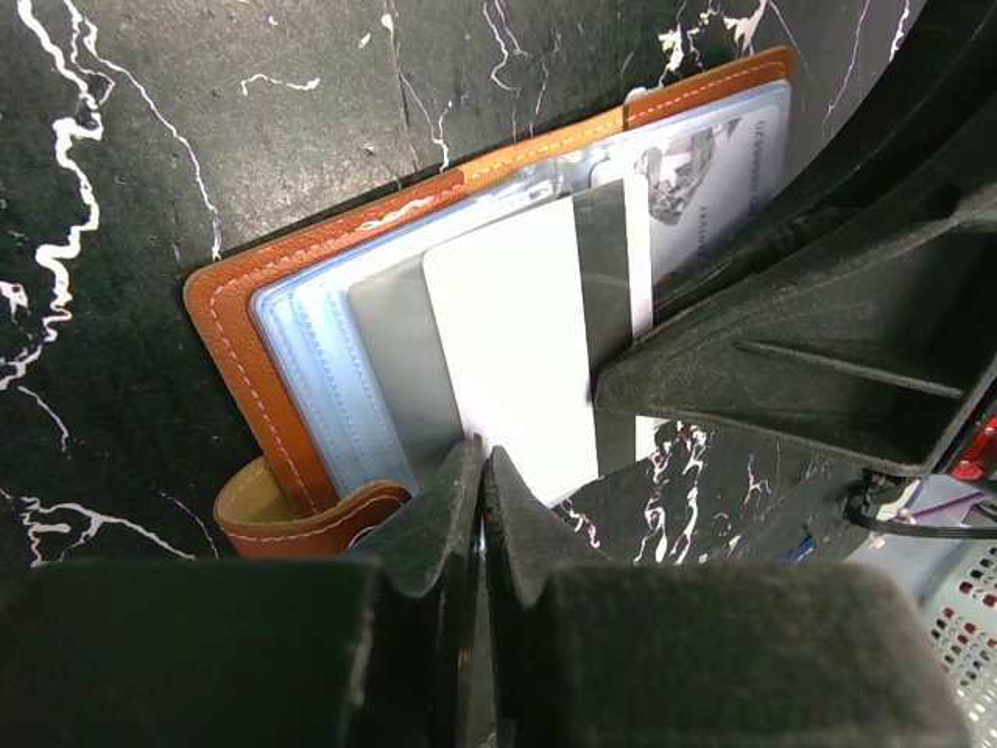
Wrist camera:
1. How far left or right should I steer the arm to line up with the white credit card at x=516, y=335?
right by 0.8cm
2. Along the gripper's forward direction, how far do the fingertips have left to the white credit card at x=516, y=335?
approx. 1.4cm
